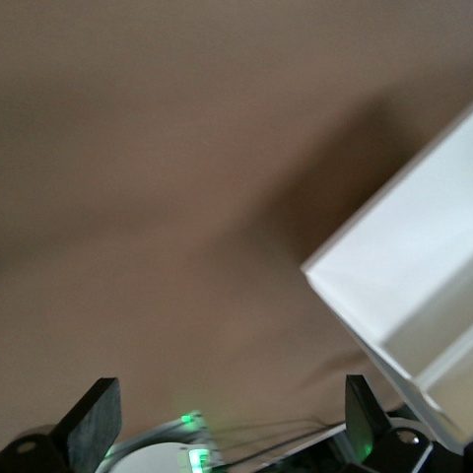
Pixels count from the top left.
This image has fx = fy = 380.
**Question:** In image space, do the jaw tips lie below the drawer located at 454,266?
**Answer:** yes

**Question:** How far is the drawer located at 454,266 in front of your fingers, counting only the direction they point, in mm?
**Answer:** about 260 mm

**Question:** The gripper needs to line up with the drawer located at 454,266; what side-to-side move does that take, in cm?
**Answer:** right 22.7 cm

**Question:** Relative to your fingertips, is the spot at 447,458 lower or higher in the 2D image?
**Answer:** lower

